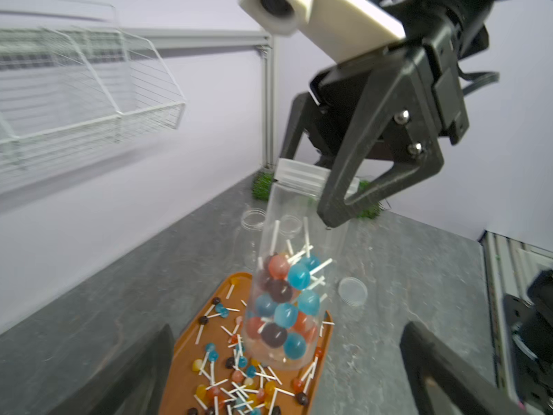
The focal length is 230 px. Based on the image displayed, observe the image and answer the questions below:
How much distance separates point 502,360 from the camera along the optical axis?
14.65 inches

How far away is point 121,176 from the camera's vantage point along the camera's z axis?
0.515 metres

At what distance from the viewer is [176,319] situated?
421mm

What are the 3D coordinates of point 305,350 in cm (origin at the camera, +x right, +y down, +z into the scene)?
(1.8, 8.3, 14.4)

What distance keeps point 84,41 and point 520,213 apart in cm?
98.2

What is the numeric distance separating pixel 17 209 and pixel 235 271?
1.261 ft

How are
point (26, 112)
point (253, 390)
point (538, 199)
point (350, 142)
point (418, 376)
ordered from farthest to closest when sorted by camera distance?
point (538, 199), point (26, 112), point (253, 390), point (350, 142), point (418, 376)

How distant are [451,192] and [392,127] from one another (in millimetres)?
663

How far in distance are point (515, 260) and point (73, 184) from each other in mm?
982

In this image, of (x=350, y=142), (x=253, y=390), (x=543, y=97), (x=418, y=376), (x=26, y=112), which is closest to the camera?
(x=418, y=376)

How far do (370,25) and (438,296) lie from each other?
0.514 meters

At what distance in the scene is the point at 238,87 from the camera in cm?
70.6

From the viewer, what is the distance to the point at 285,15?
122 mm

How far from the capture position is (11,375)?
0.352 meters

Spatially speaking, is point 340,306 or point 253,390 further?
point 340,306

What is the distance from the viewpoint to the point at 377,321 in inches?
16.66

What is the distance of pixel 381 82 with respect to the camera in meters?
0.109

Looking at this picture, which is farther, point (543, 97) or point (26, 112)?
point (543, 97)

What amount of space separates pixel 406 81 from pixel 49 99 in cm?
51.5

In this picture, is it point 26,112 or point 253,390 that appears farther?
point 26,112

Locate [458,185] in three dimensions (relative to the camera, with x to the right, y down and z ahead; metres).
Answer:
(0.490, -0.056, 0.614)

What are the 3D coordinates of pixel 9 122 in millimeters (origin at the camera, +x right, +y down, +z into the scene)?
(-394, -118, 352)

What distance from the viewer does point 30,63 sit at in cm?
35.0
